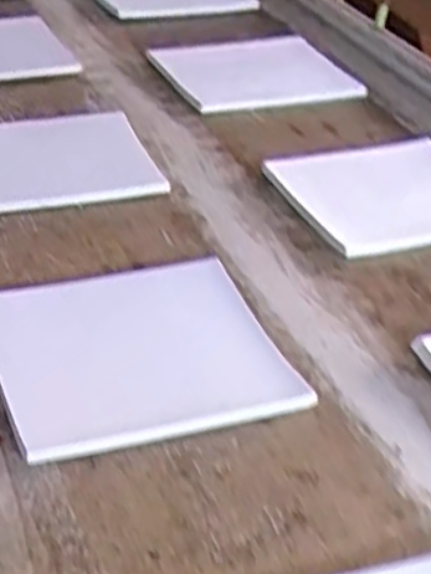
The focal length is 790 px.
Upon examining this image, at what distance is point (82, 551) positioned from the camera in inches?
21.58

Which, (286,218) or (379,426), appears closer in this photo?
(379,426)

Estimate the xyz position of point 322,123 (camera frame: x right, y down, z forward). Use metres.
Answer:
(0.142, -0.216, 1.177)

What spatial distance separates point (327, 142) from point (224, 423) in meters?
0.58

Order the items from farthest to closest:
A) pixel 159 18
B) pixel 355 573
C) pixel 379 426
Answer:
pixel 159 18 → pixel 379 426 → pixel 355 573

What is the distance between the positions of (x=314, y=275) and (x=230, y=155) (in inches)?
10.97

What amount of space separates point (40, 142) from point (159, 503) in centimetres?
59.8

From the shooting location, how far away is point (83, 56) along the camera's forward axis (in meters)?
1.32

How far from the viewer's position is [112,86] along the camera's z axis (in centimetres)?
126.0

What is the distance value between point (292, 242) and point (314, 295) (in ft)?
0.32

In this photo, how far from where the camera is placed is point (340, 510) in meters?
0.61

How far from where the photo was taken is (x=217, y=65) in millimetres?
1327

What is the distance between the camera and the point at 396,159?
3.602 feet

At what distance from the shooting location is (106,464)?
2.038 feet

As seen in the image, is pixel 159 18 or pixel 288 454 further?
pixel 159 18

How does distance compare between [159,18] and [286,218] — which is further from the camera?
[159,18]

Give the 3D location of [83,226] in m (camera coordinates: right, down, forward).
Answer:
(-0.151, -0.066, 0.916)

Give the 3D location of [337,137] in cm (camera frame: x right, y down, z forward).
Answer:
(16.1, -19.5, 116.3)

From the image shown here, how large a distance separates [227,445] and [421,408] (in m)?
0.19

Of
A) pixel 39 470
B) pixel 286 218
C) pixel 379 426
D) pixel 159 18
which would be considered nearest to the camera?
pixel 39 470

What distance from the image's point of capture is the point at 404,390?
0.75 metres

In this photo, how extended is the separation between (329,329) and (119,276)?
0.22 metres

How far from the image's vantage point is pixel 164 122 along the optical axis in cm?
117.5
